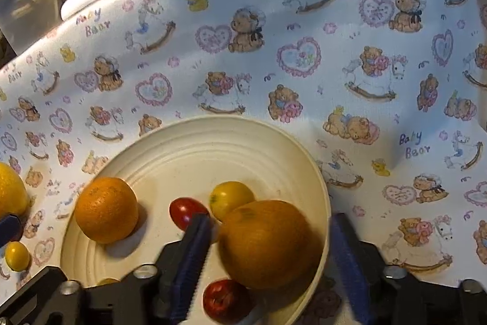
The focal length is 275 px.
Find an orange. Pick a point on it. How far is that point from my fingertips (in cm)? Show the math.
Where the fingertips would meet: at (272, 223), depth ≈ 12.9 cm
Orange: at (266, 245), depth ≈ 10.3 cm
Forward = object depth - fingertip depth = 10.3 - 12.9 = -2.6 cm
Right of the fingertips ≈ -0.2 cm
Down from the fingertips ≈ 0.1 cm
Straight-line distance = √(forward² + right² + down²) = √((-2.6)² + (-0.2)² + 0.1²) = 2.6 cm
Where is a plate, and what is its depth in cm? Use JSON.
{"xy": [200, 133], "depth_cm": 22.1}
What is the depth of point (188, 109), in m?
0.242
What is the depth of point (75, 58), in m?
0.191
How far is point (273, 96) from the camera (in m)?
0.235
